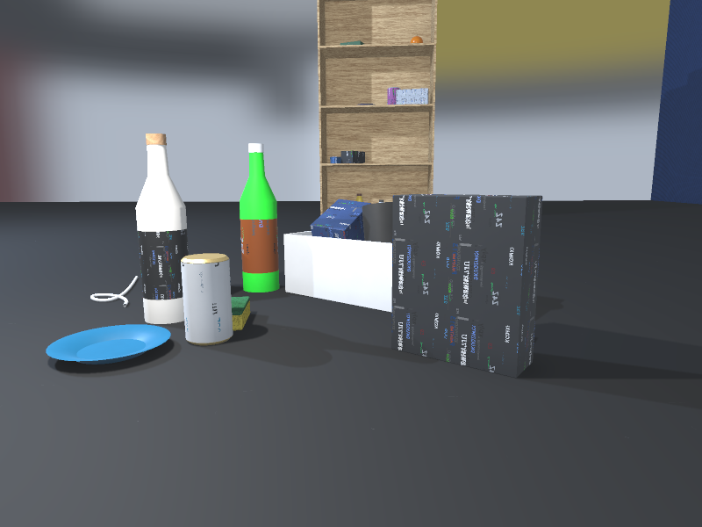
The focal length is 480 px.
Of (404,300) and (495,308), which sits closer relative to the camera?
(495,308)

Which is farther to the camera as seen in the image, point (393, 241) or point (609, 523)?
point (393, 241)

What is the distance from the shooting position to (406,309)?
637mm

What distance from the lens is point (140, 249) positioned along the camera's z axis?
2.535 ft

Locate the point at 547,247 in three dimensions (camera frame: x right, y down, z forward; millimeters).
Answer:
(664, -55, 1640)

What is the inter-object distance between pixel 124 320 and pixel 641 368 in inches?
30.03

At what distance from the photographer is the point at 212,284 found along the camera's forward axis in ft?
2.18

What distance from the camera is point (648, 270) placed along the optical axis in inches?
47.58

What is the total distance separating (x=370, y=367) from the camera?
596 mm

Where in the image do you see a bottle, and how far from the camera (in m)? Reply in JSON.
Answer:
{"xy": [259, 228], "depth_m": 0.978}

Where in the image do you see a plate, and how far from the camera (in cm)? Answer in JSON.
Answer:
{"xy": [108, 343], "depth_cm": 67.7}

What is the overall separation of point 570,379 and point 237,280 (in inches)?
30.33

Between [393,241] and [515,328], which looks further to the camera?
[393,241]

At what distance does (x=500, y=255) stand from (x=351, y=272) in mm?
379

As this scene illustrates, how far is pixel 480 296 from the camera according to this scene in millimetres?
573

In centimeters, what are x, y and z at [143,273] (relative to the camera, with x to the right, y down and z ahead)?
(-33.3, 1.6, 77.7)

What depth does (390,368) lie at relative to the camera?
1.945ft

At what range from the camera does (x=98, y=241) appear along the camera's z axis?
1.86m

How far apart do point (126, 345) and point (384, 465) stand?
0.44 metres
